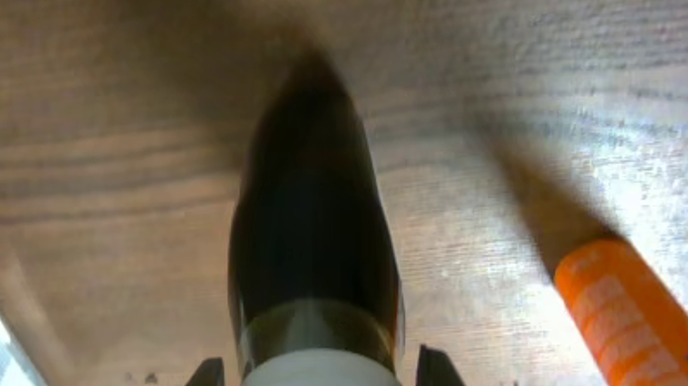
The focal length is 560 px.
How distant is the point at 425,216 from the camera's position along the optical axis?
0.181 meters

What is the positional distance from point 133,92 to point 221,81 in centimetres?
2.6

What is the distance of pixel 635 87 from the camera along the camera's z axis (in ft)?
0.530

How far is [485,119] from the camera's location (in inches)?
6.47

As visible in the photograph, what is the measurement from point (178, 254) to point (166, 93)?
57mm

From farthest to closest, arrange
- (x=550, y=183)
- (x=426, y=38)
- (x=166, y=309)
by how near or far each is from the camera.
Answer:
(x=166, y=309) > (x=550, y=183) > (x=426, y=38)

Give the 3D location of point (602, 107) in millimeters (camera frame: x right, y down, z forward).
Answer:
(72, -24, 164)

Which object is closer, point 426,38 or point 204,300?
point 426,38

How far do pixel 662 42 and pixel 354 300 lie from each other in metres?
0.119

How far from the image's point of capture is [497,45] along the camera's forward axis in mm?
154

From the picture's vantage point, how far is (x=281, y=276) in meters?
0.094

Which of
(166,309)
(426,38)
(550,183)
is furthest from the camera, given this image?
(166,309)

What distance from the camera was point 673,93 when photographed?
163mm

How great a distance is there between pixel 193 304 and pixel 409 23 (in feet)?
0.394

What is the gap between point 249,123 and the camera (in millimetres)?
162

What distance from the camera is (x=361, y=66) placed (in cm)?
15.5

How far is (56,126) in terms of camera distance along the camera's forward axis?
0.160 metres

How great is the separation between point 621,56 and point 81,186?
0.162 m

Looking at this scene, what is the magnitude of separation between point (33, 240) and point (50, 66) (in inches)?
2.52

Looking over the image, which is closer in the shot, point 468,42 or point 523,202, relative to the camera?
point 468,42

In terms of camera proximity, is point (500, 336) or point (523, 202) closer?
point (523, 202)

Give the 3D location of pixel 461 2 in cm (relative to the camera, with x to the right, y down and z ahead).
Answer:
(3.0, -5.0, 14.8)

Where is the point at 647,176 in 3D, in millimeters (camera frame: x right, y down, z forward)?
(90, -5, 176)
